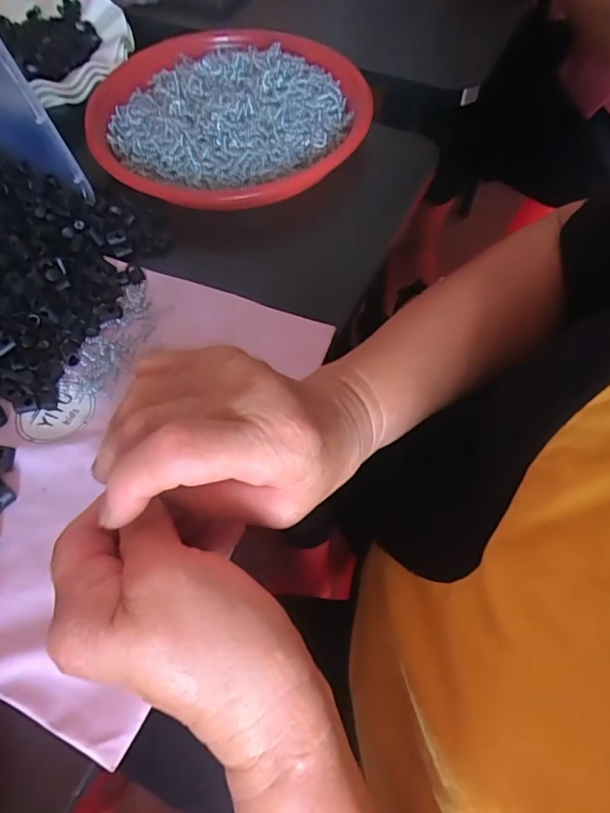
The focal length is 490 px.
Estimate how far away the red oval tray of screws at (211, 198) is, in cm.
42.2
